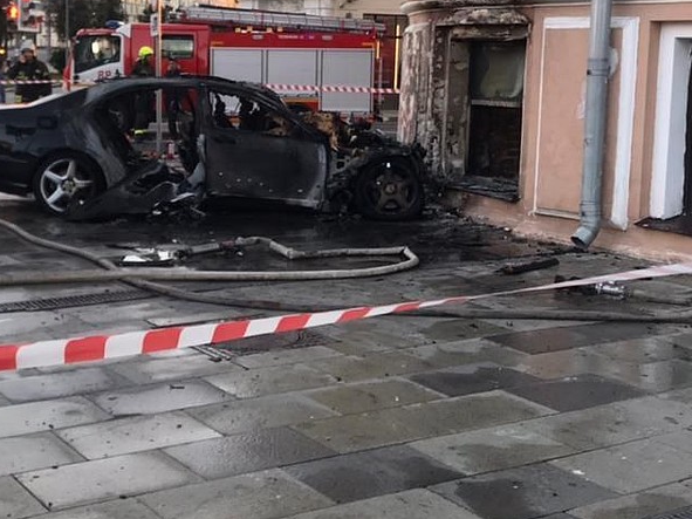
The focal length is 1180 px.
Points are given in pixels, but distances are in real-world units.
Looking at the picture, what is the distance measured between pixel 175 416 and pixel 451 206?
7207 millimetres

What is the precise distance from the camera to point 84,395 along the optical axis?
5.57 m

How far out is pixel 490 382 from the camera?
6.09 metres

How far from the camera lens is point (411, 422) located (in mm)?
5403

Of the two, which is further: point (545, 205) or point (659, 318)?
point (545, 205)

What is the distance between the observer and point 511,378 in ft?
20.2

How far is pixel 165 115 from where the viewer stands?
11.4 meters

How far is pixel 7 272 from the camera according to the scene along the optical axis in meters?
8.43

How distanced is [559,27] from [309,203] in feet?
9.24

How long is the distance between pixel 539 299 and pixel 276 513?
4210 millimetres

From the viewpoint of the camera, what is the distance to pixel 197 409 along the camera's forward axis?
5.46 meters

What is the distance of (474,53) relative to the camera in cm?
1204

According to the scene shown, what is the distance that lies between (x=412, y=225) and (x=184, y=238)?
242 cm

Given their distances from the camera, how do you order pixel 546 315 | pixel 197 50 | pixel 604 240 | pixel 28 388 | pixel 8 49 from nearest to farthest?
1. pixel 28 388
2. pixel 546 315
3. pixel 604 240
4. pixel 197 50
5. pixel 8 49

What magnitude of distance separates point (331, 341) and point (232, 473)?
2162 mm

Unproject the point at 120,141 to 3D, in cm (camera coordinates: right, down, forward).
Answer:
(-217, -113, 1112)

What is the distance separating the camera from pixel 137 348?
5.04 m

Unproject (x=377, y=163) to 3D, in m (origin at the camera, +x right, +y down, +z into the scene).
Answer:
(0.31, -0.94, 11.49)

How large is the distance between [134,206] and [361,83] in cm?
1639

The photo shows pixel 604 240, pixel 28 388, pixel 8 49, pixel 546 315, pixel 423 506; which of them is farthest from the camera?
pixel 8 49

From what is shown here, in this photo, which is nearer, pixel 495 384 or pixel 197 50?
pixel 495 384

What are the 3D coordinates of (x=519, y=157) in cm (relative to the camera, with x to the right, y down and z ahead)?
(170, -101, 1168)

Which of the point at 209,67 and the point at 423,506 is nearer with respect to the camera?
the point at 423,506
